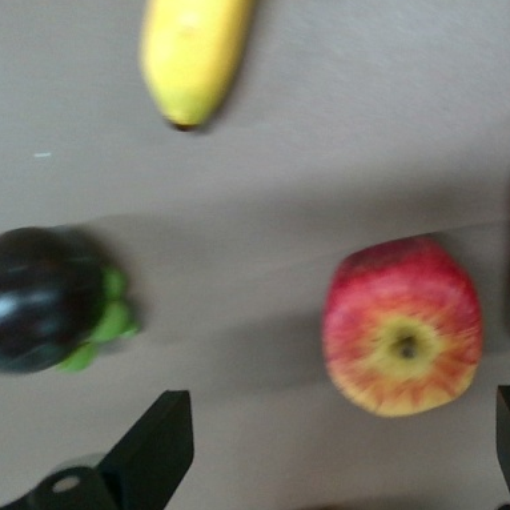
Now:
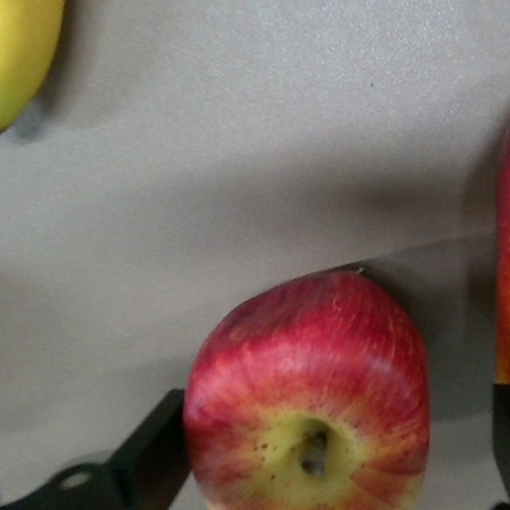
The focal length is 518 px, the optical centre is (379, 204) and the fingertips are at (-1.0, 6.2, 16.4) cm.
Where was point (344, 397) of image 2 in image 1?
[434, 308]
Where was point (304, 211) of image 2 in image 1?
[391, 196]
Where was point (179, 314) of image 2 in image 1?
[293, 264]
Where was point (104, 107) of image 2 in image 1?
[258, 114]
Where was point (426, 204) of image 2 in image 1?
[478, 195]
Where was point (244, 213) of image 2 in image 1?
[347, 195]
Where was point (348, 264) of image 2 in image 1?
[420, 234]
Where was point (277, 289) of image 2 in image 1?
[374, 247]
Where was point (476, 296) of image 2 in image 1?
[505, 262]
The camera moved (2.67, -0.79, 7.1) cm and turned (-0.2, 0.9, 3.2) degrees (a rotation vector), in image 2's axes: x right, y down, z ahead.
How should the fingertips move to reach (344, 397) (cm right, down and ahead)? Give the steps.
Same point in image 1: (434, 308)
Lens distortion: small
Without the rotation = (434, 308) rotated by (0.2, -0.9, -3.2) degrees = (431, 303)
Shift in y = 303 - 397 = -94 px
Pixels from centre = 303 - 204 = 99 px
Depth = (focal length * move down - pixels from centre * move ahead) / shift = (518 * (-0.79) - 99 * 7.1) / (-94) = (-409.22 - 702.9) / (-94) = -1112.12 / (-94) = 11.8 cm
Right of the camera = (x - centre x) * depth / focal length = (344 - 379) * 11.8 / 518 = -0.8 cm
Down from the camera = (y - centre y) * depth / focal length = (397 - 204) * 11.8 / 518 = 4.4 cm
Offset = (right, down, depth) - fingertips = (-0.8, 4.4, 11.8) - (-1.0, 6.2, 16.4) = (0.2, -1.8, -4.6) cm
Between the fingers? no
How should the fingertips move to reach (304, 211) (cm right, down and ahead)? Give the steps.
Same point in image 1: (391, 196)
Lens distortion: small
Without the rotation = (391, 196) rotated by (0.2, -0.9, -3.2) degrees = (382, 194)
Shift in x = 382 - 304 = 78 px
Pixels from centre = 382 - 379 = 3 px
Depth = (focal length * move right - pixels from centre * move ahead) / shift = (518 * 2.67 - 3 * 7.1) / 78 = (1383.06 - 21.3) / 78 = 1361.76 / 78 = 17.5 cm
Right of the camera = (x - centre x) * depth / focal length = (304 - 379) * 17.5 / 518 = -2.5 cm
Down from the camera = (y - centre y) * depth / focal length = (211 - 204) * 17.5 / 518 = 0.2 cm
Offset = (right, down, depth) - fingertips = (-2.5, 0.2, 17.5) - (-1.0, 6.2, 16.4) = (-1.5, -6.0, 1.1) cm
Between the fingers? no
